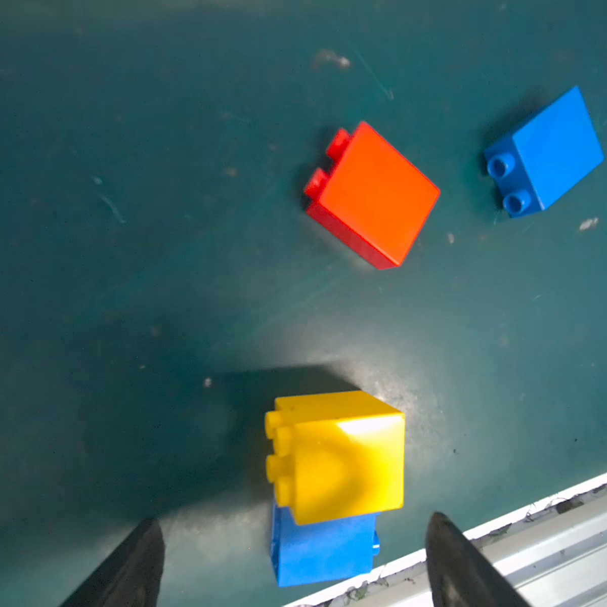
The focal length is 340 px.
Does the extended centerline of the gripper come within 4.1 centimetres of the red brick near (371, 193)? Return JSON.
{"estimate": false}

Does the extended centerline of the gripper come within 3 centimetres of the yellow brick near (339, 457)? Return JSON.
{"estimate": true}

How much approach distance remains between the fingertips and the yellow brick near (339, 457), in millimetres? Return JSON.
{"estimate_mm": 18}

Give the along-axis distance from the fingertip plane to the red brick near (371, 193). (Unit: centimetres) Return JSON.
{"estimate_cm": 7}

